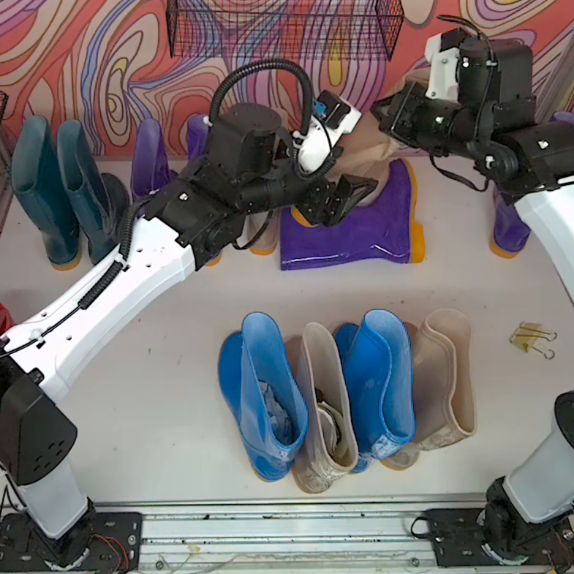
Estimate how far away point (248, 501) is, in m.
0.80
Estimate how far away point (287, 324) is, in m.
0.67
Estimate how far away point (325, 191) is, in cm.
60.0
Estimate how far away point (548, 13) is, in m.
1.00
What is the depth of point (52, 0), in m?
0.98
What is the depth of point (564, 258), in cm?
48.6
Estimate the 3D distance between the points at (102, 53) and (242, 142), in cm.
65.5
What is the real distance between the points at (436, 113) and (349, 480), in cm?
55.4
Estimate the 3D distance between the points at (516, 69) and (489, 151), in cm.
8.6
